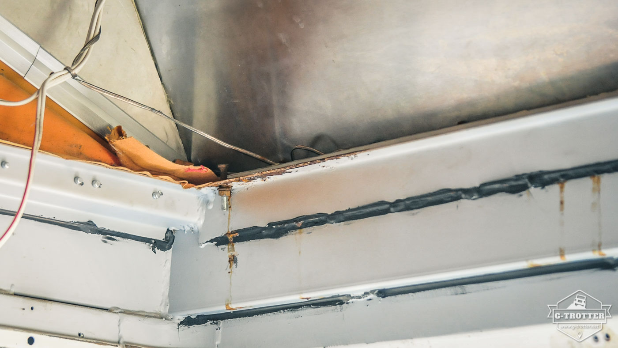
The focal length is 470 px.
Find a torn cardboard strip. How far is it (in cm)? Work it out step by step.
Pixel: (154, 161)
Opposite edges: (105, 138), (216, 179)
Size in pixels = sqrt((216 - 105)^2 + (179 - 138)^2) = 118 px
Physical size ≈ 14.0 cm
Distance from the camera = focal length * physical size / size in pixels = 470 * 14.0 / 118 = 55.8 cm
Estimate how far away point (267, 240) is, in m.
0.562
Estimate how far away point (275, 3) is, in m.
0.516
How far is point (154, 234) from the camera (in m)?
0.598
